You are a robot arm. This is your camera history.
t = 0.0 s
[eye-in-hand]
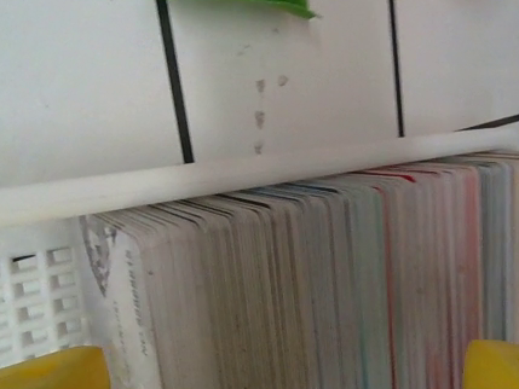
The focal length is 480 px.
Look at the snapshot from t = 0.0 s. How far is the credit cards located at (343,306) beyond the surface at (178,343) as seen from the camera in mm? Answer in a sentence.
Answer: The extra depth of the credit cards located at (343,306) over the surface at (178,343) is 23 millimeters.
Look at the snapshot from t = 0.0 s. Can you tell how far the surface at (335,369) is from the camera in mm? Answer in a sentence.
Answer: The surface at (335,369) has a depth from the camera of 128 millimeters.
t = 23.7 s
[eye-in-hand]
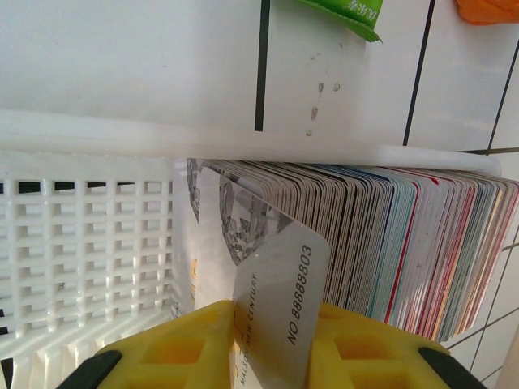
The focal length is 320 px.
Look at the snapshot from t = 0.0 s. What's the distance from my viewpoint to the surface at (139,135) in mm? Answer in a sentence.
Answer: The surface at (139,135) appears at a camera distance of 151 millimeters.
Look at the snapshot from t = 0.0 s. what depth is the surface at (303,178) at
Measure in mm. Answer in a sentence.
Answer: From the lens, the surface at (303,178) is about 136 millimeters away.
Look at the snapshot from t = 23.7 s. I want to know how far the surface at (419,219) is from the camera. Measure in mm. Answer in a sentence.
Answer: The estimated depth of the surface at (419,219) from the camera is 116 millimeters.
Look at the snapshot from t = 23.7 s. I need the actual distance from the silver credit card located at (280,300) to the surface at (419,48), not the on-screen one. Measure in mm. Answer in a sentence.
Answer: From the silver credit card located at (280,300) to the surface at (419,48) it is 167 millimeters.
